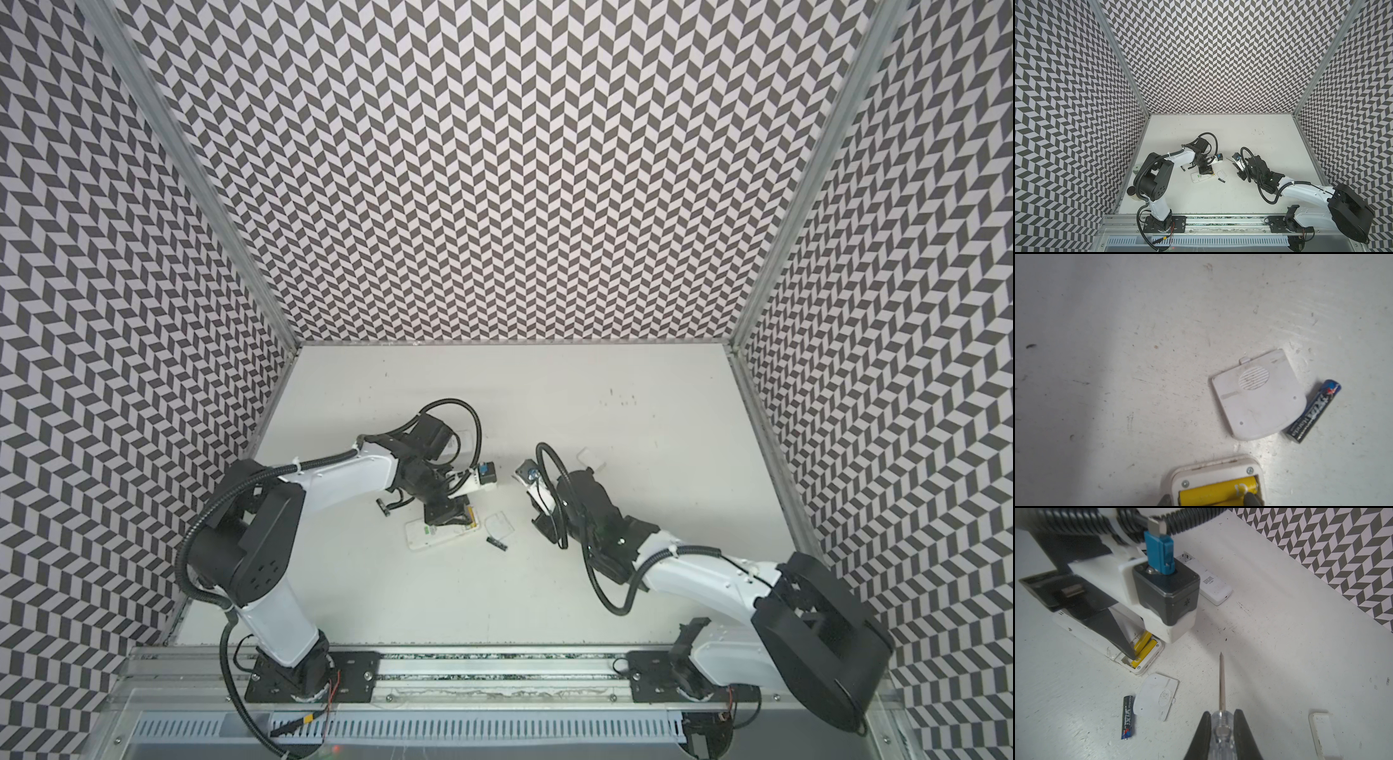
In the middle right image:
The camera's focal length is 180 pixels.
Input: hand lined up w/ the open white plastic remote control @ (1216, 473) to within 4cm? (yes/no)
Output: yes
